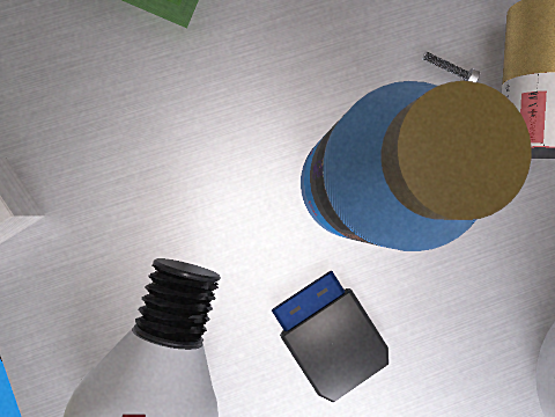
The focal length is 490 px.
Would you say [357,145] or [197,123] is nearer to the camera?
[357,145]

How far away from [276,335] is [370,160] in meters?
0.11

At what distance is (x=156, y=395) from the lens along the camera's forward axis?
158 mm

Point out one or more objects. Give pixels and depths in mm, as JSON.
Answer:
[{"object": "plug", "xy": [331, 337], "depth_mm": 200}, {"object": "battery", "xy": [550, 72], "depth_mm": 184}, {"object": "bottle", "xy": [417, 165], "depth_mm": 102}, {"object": "bolt", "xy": [452, 67], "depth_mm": 209}, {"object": "bulb", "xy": [157, 353], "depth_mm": 164}]

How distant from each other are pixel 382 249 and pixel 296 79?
8.3cm

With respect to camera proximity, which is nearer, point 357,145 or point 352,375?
point 357,145

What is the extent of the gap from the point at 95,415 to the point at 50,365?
2.30 inches

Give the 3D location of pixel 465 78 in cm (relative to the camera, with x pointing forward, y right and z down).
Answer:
(21.0, 8.2, -5.7)

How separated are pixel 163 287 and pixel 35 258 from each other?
0.07m

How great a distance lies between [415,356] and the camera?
0.692 feet

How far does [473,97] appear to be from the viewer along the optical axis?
10.3 centimetres

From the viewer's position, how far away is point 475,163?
10.3cm

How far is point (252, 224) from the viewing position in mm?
208

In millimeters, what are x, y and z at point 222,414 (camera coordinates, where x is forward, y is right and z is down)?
(206, -23, 86)

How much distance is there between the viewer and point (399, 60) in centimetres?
21.3

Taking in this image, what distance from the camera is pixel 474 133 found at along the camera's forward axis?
0.337 ft

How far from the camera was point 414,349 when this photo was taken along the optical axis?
21.1 cm

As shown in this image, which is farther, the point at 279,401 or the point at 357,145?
the point at 279,401
